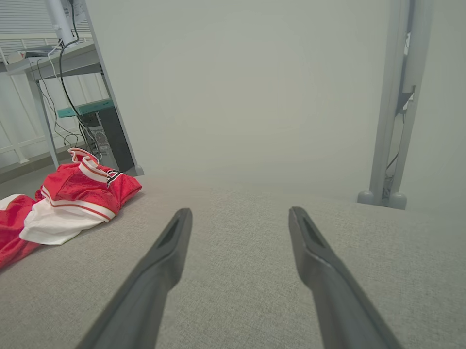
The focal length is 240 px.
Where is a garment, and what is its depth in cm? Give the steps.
Position in the image: (84, 193)
Edges: (44, 181), (97, 224)
Size in pixels = √((97 − 44)² + (224 − 181)²) = 68 px
Physical size ≈ 11.0 cm
Distance from the camera = focal length × physical size ÷ size in pixels = 240 × 11.0 ÷ 68 = 38.8 cm
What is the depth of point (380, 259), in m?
0.252
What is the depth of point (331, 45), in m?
0.537
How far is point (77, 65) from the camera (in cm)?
106.6
